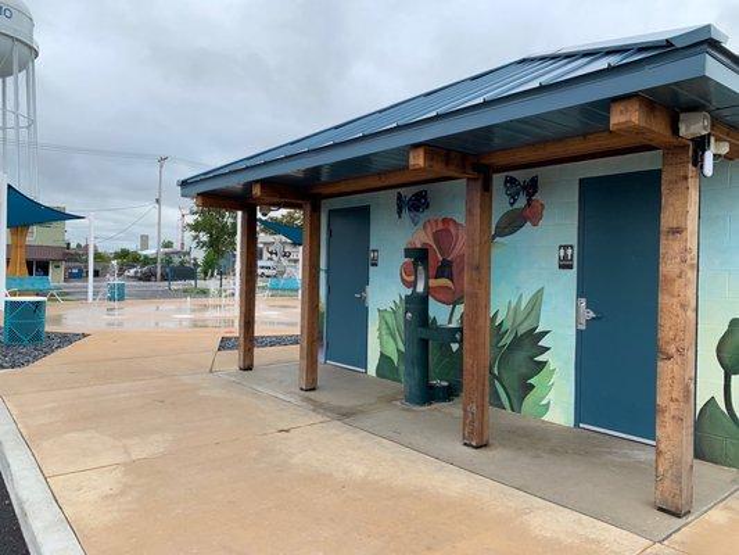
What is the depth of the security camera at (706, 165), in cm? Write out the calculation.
Endpoints: (708, 149), (706, 177)
Actual size ≈ 17.2 cm
Size in pixels = √((708 − 706)² + (177 − 149)²) = 28 px
Focal length ≈ 580 px
Depth = focal length × actual size / size in pixels = 580 × 17.2 / 28 = 356.3 cm
